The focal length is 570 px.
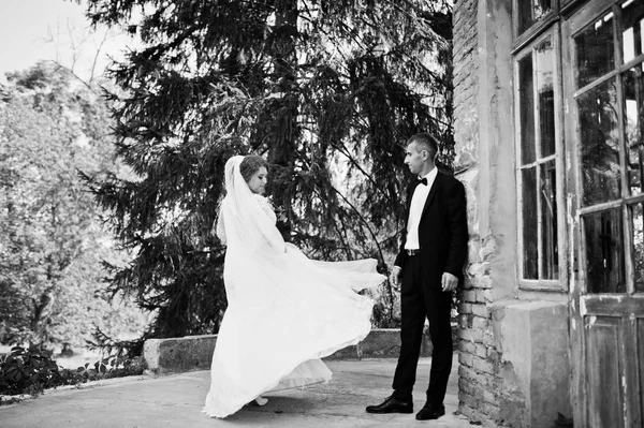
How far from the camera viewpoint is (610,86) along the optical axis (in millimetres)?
2949

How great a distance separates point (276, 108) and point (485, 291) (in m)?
4.77

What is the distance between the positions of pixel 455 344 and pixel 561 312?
589cm

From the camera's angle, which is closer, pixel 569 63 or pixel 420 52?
pixel 569 63

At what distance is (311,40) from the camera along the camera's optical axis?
8.35 m

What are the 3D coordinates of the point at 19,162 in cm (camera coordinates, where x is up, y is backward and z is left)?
(173, -1895, 1013)

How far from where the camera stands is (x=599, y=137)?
3062 mm

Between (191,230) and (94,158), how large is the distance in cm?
1387

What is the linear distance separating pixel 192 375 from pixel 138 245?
3086 millimetres

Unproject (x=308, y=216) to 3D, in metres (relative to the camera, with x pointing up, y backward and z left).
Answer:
(-0.03, -8.06, 0.19)

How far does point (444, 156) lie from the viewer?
831cm

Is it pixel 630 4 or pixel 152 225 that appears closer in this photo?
pixel 630 4

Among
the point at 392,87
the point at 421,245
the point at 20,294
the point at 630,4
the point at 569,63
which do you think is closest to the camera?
the point at 630,4

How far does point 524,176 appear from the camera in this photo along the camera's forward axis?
385 cm

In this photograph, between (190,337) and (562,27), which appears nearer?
(562,27)

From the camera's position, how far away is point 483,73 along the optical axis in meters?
4.00

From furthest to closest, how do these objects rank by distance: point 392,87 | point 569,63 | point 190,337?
point 392,87, point 190,337, point 569,63

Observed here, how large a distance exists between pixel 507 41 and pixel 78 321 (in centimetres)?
1840

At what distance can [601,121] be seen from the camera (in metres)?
3.04

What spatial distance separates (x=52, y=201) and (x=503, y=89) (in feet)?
60.4

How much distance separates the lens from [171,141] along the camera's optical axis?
8.27 m

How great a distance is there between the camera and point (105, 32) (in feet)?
57.3

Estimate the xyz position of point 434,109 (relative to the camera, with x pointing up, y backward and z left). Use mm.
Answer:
(1569, -8516, -1690)
